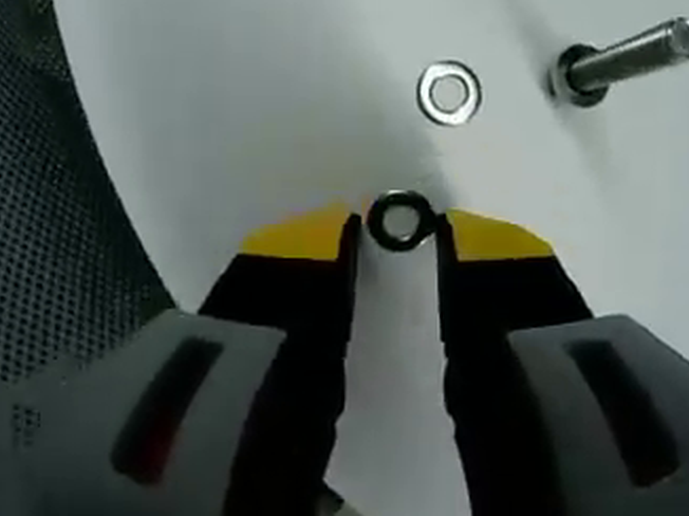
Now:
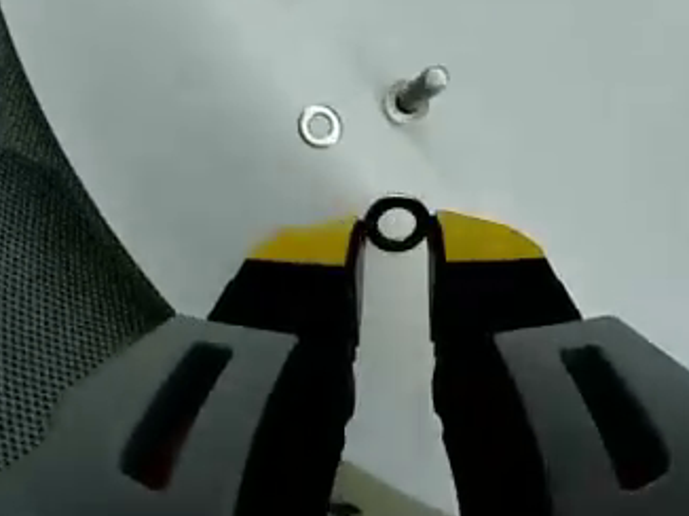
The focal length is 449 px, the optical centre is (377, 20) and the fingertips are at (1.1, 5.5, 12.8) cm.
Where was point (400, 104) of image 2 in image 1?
[573, 81]
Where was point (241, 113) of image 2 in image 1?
[335, 58]
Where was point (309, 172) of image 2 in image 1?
[422, 156]
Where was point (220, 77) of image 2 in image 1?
[312, 1]
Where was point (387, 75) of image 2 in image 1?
[555, 37]
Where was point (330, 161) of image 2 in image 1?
[450, 146]
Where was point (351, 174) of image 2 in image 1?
[483, 171]
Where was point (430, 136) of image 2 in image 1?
[606, 132]
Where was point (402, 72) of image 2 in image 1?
[586, 35]
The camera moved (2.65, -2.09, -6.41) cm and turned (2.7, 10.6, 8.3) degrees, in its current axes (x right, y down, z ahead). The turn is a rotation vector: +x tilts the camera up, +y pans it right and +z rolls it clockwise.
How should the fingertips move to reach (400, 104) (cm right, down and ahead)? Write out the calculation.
Match in image 1: (573, 81)
Lens distortion: too large to triangulate
Estimated depth ≈ 20.0 cm
Right of the camera = (x − centre x) × depth / focal length = (400 − 377) × 20.0 / 449 = 1.0 cm
Down from the camera = (y − centre y) × depth / focal length = (104 − 20) × 20.0 / 449 = 3.7 cm
From the fingertips = (right, down, depth) − fingertips = (1.0, 3.7, 20.0) − (1.1, 5.5, 12.8) = (-0.1, -1.8, 7.2) cm
Between the fingers? no
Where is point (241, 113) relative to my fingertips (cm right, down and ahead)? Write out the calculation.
Match in image 1: (335, 58)
Lens distortion: too large to triangulate
Estimated depth ≈ 19.7 cm
Right of the camera ≈ -6.3 cm
Down from the camera ≈ 4.3 cm
From the fingertips = (right, down, depth) − fingertips = (-6.3, 4.3, 19.7) − (1.1, 5.5, 12.8) = (-7.4, -1.2, 6.9) cm
Between the fingers? no
